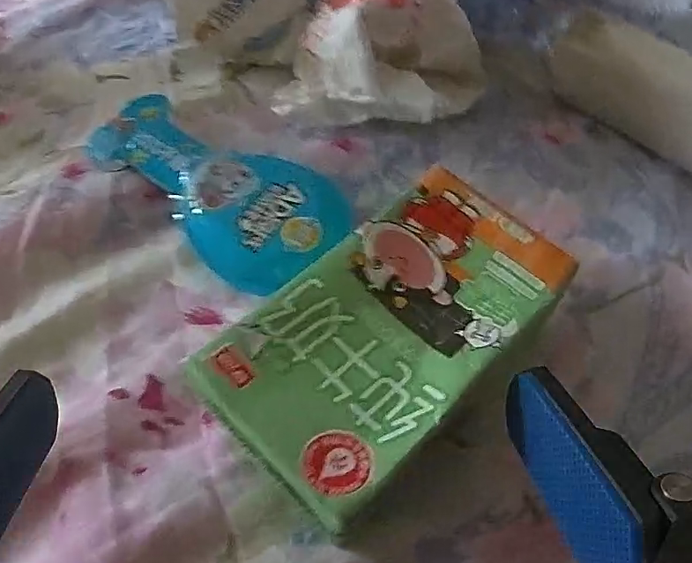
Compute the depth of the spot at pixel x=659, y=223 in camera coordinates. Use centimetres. Approximately 18.1 cm
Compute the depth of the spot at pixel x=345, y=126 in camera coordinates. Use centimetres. Approximately 20.5 cm
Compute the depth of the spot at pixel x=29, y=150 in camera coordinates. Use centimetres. Approximately 20.5 cm
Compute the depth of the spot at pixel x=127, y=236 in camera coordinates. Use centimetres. Approximately 17.5 cm
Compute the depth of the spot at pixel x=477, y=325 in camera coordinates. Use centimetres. Approximately 12.0 cm
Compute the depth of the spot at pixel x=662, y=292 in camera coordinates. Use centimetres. Approximately 16.3 cm
